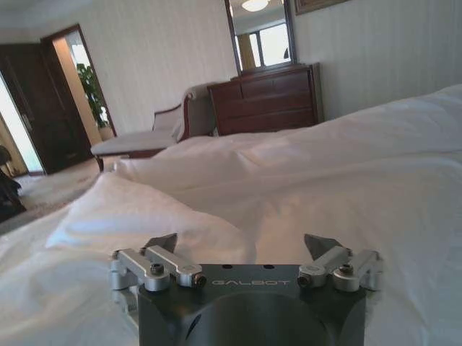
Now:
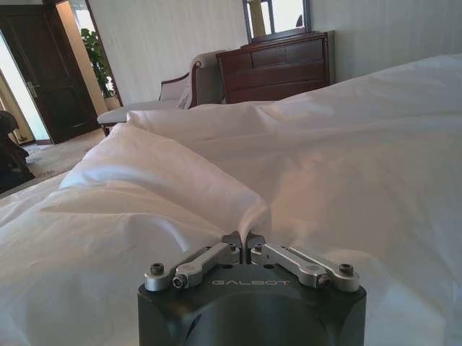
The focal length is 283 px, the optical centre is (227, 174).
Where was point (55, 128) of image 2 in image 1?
[48, 160]
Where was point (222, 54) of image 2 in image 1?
[213, 86]
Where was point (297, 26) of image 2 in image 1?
[285, 57]
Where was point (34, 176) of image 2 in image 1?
[25, 209]
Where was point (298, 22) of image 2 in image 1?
[285, 54]
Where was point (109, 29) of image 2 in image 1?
[104, 64]
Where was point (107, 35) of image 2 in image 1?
[101, 69]
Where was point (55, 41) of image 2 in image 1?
[51, 75]
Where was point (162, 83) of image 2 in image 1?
[155, 113]
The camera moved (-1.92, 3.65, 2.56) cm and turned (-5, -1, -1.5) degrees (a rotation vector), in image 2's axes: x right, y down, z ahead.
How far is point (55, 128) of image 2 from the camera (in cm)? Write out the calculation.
Match in image 1: (48, 160)
Lens distortion: small
Without the rotation = (48, 160) rotated by (5, 1, 1.5) degrees = (54, 131)
Disparity in y = 131 - 128 = 3 px, too small to triangulate
Depth by eye ≈ 444.1 cm
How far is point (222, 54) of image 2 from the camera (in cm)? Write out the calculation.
Match in image 1: (213, 86)
Lens distortion: small
Without the rotation = (213, 86) rotated by (5, 1, 1.5) degrees = (220, 58)
Disparity in y = 58 - 54 = 4 px, too small to triangulate
Depth by eye ≈ 296.1 cm
